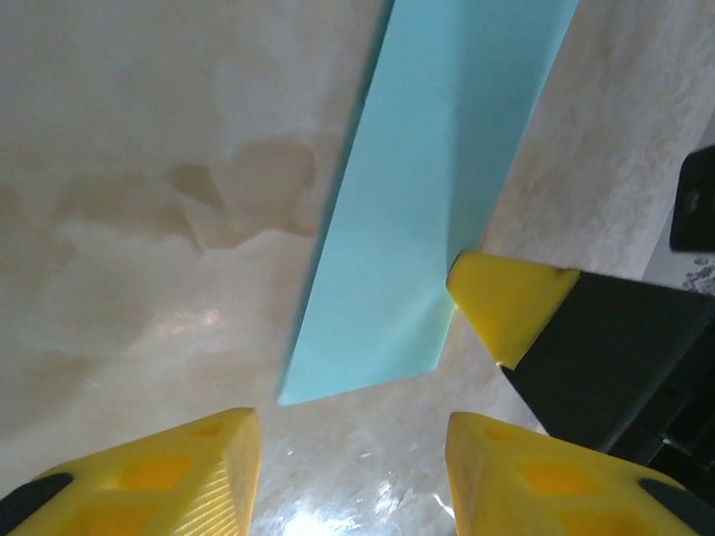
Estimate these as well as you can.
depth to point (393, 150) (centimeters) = 13.8
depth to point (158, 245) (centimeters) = 9.5
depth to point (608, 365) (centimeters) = 11.5
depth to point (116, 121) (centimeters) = 8.1
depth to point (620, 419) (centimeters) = 11.4
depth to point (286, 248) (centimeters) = 12.1
